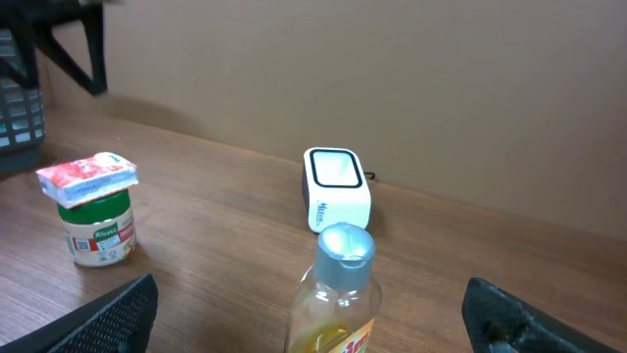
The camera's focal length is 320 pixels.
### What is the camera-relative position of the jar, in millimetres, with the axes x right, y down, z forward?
[-220, 53, 329]

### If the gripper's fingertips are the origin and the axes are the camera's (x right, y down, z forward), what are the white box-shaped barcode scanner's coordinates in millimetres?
[37, -12, 350]

